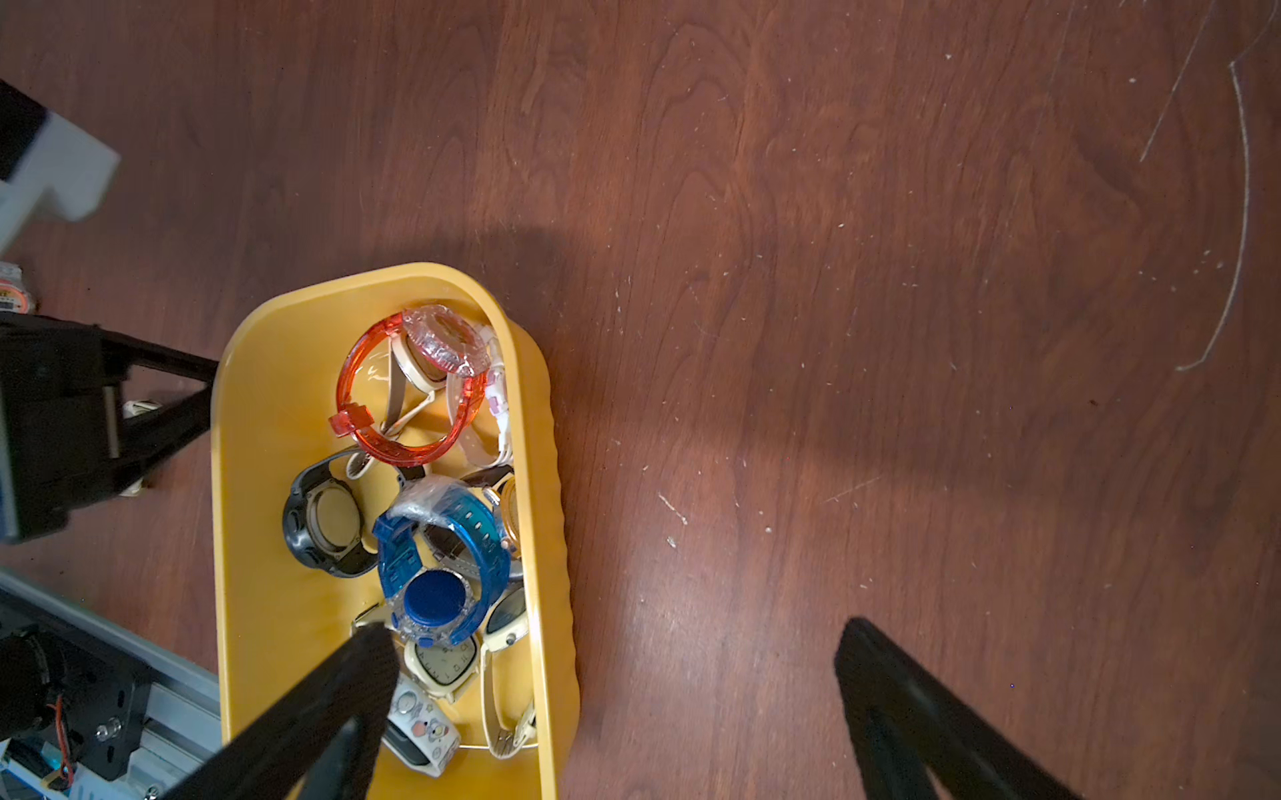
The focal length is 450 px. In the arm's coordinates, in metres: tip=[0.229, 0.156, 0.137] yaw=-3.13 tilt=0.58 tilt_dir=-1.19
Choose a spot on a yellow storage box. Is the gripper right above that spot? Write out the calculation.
Yellow storage box: pixel (287, 609)
Going straight down, the gripper lands at: (682, 524)
Offset right in the picture ≈ -0.192 m
Offset up in the picture ≈ -0.042 m
Picture right, in the arm's axes = (cos(yaw), sin(yaw)) = (cos(-3.13), sin(-3.13)) = (-1.000, -0.012)
Picture up, in the arm's axes = (-sin(yaw), cos(yaw)) = (0.012, -1.000)
Move = offset right * picture right + offset up * picture up = -0.192 * (-1.000, -0.012) + (-0.042) * (0.012, -1.000) = (0.191, 0.044) m
Target = tip + move = (0.229, 0.156) + (0.191, 0.044) = (0.420, 0.200) m
Distance to move = sqrt(0.191^2 + 0.044^2) = 0.196 m
Lined up (within 0.02 m)? 0.196 >= 0.02, so no
